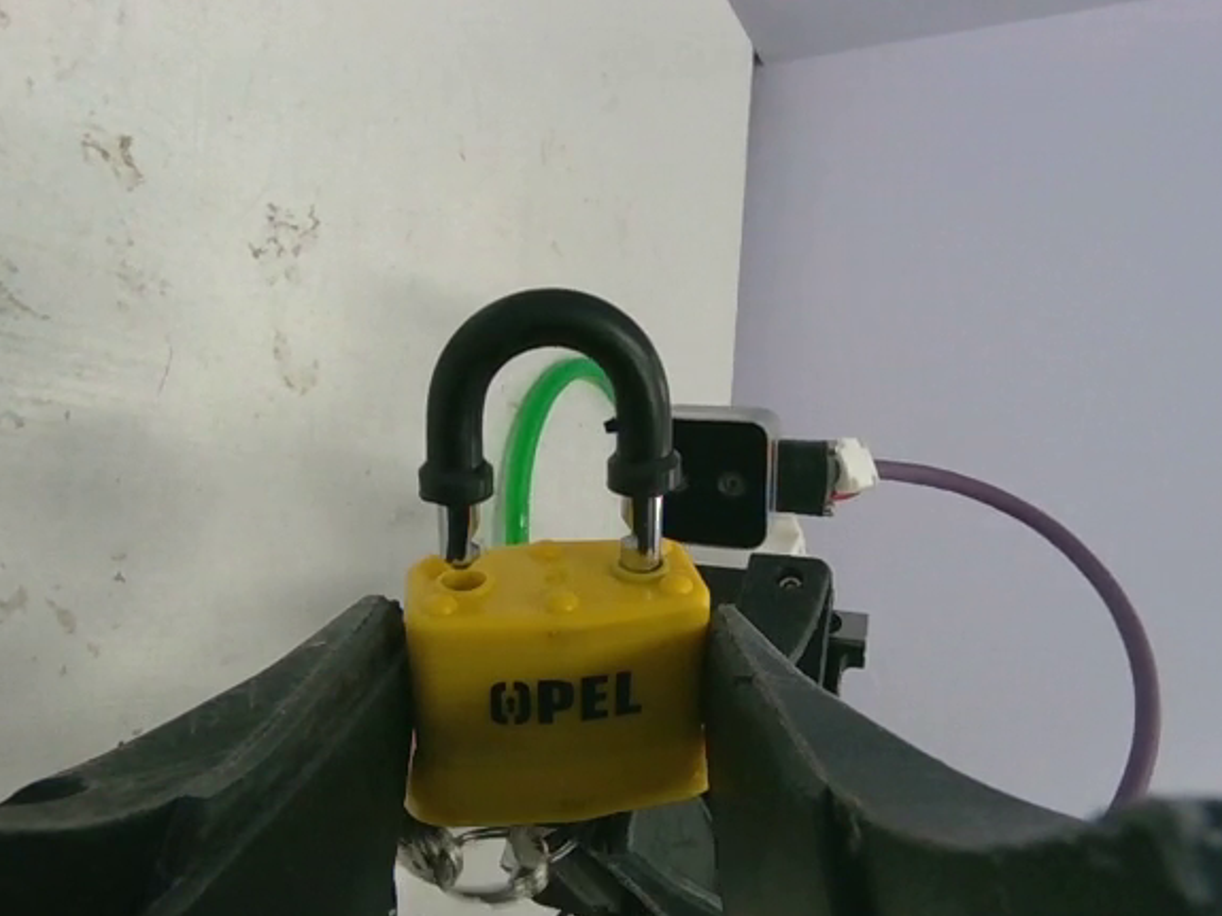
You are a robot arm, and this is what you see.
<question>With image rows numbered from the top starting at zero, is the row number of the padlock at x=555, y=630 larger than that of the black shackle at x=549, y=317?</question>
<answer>Yes</answer>
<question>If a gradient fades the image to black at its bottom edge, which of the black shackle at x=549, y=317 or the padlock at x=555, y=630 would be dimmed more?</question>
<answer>The padlock</answer>
